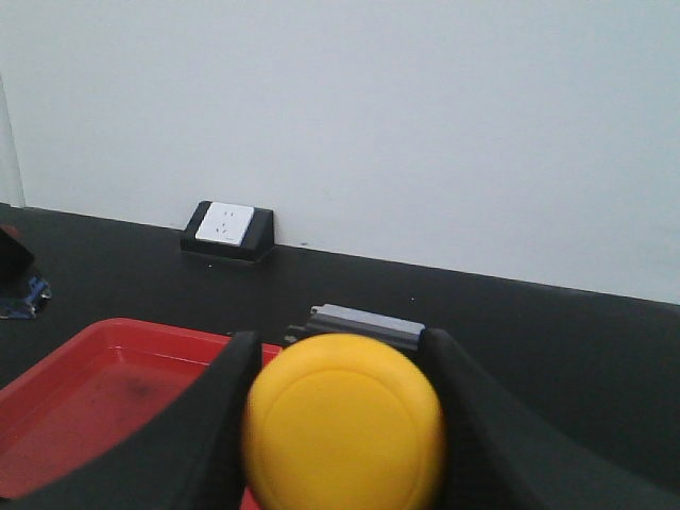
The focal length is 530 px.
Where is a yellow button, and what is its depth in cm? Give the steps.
Pixel: (343, 431)
Edges: (244, 421), (442, 421)
Size in pixels = 442 - 244 = 198 px
Real size ≈ 3.7 cm
Distance from the camera = focal length · real size / size in pixels = 530 · 3.7 / 198 = 9.9 cm
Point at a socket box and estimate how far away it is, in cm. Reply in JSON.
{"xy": [225, 223], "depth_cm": 94.7}
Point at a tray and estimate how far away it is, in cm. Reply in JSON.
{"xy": [97, 335], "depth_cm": 64.5}
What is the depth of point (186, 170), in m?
0.99
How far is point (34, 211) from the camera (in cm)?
110.3
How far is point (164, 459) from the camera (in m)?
0.07
